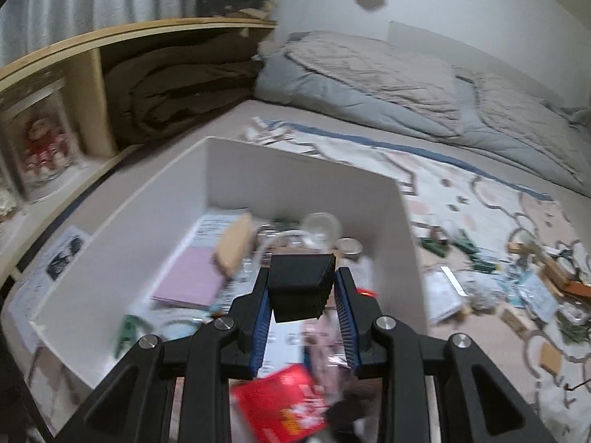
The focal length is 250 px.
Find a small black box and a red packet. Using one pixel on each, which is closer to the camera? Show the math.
Small black box: pixel (301, 286), depth: about 10.0 cm
Red packet: pixel (282, 407), depth: about 15.8 cm
Comparison: 10.0 < 15.8
Answer: small black box
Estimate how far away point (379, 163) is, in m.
0.54
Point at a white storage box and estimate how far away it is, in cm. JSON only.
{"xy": [243, 164], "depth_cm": 32.9}
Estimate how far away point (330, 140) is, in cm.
57.9
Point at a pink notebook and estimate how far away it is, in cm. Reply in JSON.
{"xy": [189, 281], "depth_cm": 23.0}
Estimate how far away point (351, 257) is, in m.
0.32
